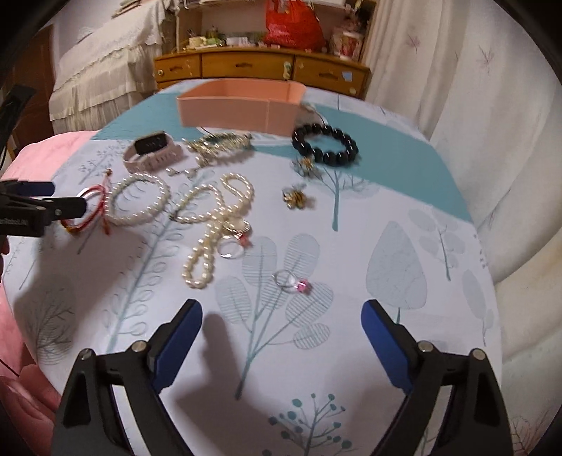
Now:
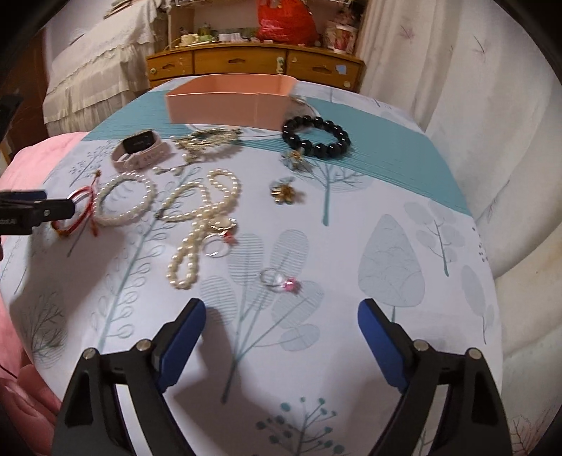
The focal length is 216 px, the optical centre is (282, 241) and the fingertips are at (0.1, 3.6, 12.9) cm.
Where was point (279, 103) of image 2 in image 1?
[290, 110]
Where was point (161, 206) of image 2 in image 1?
[175, 207]
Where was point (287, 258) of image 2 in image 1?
[299, 260]
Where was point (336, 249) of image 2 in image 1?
[345, 253]
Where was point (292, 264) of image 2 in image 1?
[304, 267]
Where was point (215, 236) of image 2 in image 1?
[230, 239]
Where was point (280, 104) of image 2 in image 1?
[290, 111]
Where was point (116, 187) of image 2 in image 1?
[127, 187]
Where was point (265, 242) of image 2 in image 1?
[278, 245]
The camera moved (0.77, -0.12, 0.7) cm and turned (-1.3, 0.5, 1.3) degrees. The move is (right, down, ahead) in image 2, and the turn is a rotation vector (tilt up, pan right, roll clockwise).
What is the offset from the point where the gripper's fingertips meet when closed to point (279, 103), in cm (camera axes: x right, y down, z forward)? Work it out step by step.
Match in image 1: (290, 110)
Lens distortion: too large to triangulate
Depth ≈ 21.2 cm
Right of the camera ≈ -0.3 cm
Down from the camera ≈ -16.0 cm
Offset = (right, down, depth) − fingertips = (-0.3, -16.0, 21.2) − (0.1, 3.6, 12.9) = (-0.4, -19.6, 8.3) cm
Between the fingers? no
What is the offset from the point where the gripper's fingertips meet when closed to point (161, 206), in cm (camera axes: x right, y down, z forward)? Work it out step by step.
Match in image 1: (175, 207)
Lens distortion: too large to triangulate
Depth ≈ 16.0 cm
Right of the camera ≈ -10.2 cm
Down from the camera ≈ -3.0 cm
Offset = (right, down, depth) − fingertips = (-10.2, -3.0, 16.0) − (0.1, 3.6, 12.9) = (-10.3, -6.6, 3.1) cm
Between the fingers? no
